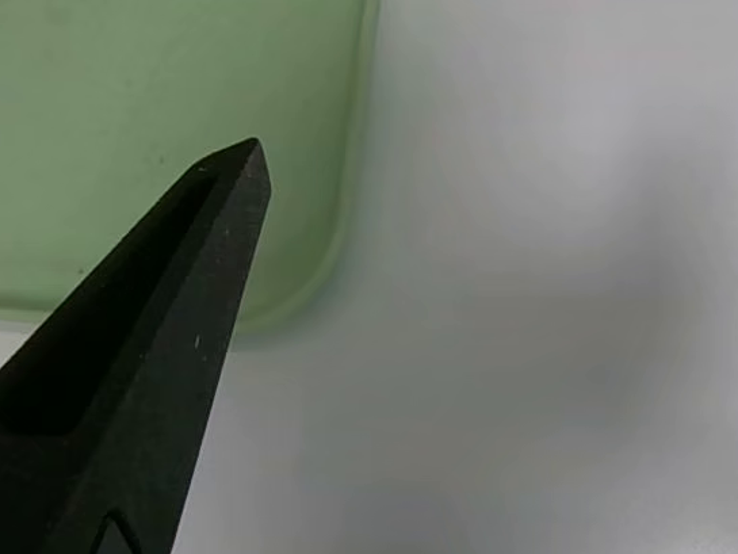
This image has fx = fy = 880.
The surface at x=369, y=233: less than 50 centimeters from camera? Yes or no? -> Yes.
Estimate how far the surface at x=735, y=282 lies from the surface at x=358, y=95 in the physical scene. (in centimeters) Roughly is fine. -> The distance of the surface at x=358, y=95 from the surface at x=735, y=282 is about 12 centimeters.
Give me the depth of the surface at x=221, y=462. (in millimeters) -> From where the picture was taken, the surface at x=221, y=462 is about 246 millimeters away.
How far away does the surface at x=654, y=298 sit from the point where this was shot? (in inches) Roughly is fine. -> The surface at x=654, y=298 lies at roughly 9 inches from the camera.
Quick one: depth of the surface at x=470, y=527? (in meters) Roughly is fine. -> The surface at x=470, y=527 appears at a camera distance of 0.23 meters.
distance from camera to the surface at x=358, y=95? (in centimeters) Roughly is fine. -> From the viewpoint of this photo, the surface at x=358, y=95 is 26 centimeters away.
